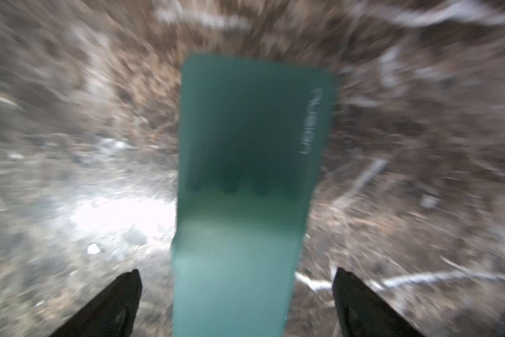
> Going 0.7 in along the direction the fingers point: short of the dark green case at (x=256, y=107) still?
yes
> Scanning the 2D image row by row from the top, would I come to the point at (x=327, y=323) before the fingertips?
No.
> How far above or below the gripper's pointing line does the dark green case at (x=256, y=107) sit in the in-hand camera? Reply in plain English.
Target offset 2.6 in up.
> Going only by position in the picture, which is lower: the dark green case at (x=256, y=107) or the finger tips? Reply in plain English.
In the picture, the finger tips appear lower than the dark green case at (x=256, y=107).
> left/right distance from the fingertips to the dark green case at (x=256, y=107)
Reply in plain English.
Looks like 0.4 in to the right.
